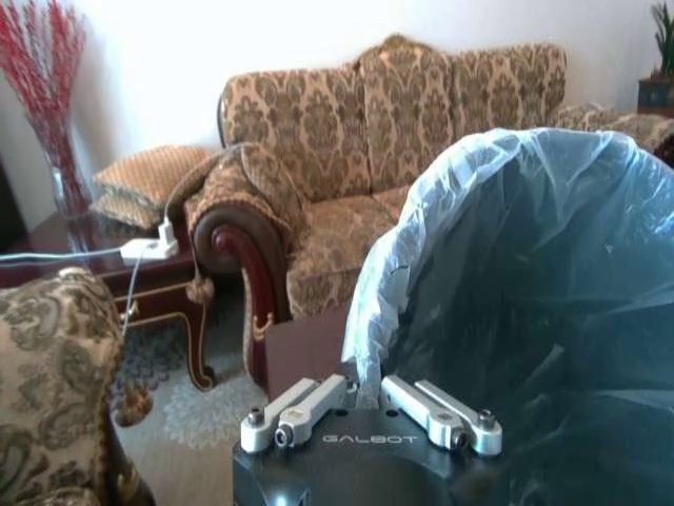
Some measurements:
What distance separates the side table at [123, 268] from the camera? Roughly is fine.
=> approximately 126 centimeters
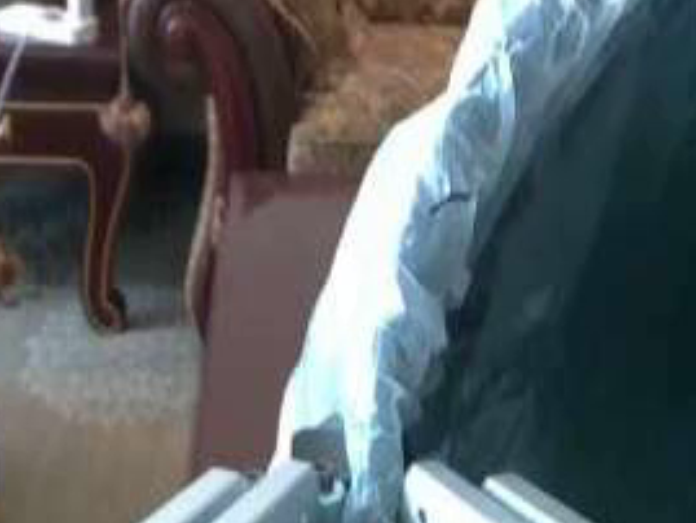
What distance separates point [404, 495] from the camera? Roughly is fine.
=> approximately 17 centimeters
